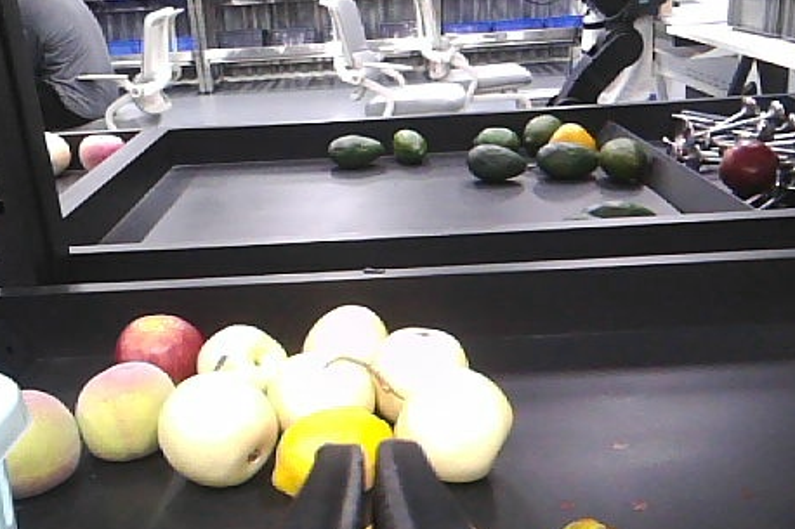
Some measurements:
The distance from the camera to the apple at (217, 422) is 606mm.
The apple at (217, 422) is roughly 85mm across.
